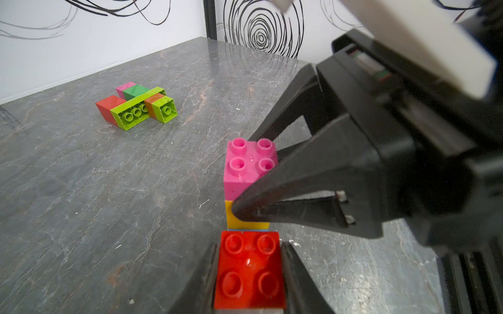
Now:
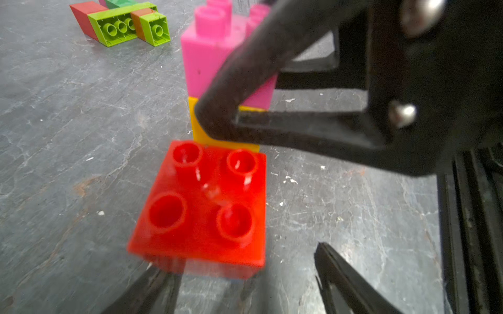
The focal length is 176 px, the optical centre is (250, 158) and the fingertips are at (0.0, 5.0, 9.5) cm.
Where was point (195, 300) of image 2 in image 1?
out of view
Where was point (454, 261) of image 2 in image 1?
[461, 307]
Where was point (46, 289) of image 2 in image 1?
out of view
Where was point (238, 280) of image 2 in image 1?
out of view
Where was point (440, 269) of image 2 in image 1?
out of view
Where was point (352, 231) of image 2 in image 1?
[356, 292]
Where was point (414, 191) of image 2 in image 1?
[410, 239]
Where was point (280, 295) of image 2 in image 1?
out of view
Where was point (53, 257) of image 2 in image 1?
out of view
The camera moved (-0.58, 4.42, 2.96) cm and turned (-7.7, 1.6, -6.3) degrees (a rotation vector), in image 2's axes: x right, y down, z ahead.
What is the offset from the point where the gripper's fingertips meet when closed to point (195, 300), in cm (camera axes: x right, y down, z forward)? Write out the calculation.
In image 1: out of view, so can't triangulate
Depth ~ 11.1 cm
Right of the camera ~ -3.5 cm
Down from the camera ~ 8.4 cm
From the fingertips = (right, down, depth) - fingertips = (-3.5, 8.4, 11.1) - (0.0, 5.0, 9.5) = (-3.5, 3.4, 1.6) cm
Would the fingertips close on that exact spot? no
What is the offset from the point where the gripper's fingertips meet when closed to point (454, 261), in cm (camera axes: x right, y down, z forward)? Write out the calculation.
In image 1: (461, 307)
Lens distortion: small
With the camera's turn undone = (461, 307) rotated by (7.7, -1.6, 6.3) degrees = (416, 285)
Disparity in x = 416 - 454 = -38 px
Pixels from centre = 416 - 250 = 166 px
Depth = (focal length * move right - pixels from centre * move ahead) / disparity = (176 * (-0.58) - 166 * 2.96) / (-38) = (-102.08 - 491.36) / (-38) = -593.44 / (-38) = 15.6 cm
Right of the camera ~ 18.2 cm
Down from the camera ~ 8.5 cm
From the fingertips = (right, down, depth) - fingertips = (18.2, 8.5, 15.6) - (0.0, 5.0, 9.5) = (18.2, 3.5, 6.1) cm
Would the fingertips close on that exact spot? no
